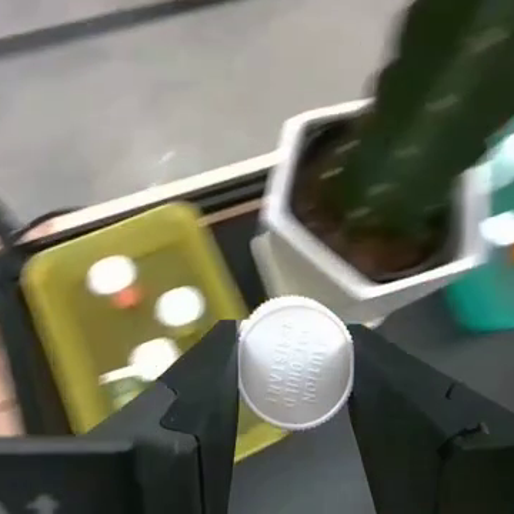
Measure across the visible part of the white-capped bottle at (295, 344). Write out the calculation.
True span ≈ 2.6 cm
Endpoints: (295, 296), (295, 430)
Apparent span = 430 − 296 = 134 px
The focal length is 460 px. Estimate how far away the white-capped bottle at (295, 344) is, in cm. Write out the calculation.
Depth = focal length × true span / apparent span = 460 × 2.6 / 134 = 8.9 cm
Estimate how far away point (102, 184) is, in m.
1.39
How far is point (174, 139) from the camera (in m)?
1.46
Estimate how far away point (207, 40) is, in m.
1.62
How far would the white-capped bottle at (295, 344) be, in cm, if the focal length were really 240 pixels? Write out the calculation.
Depth = focal length × true span / apparent span = 240 × 2.6 / 134 = 4.7 cm
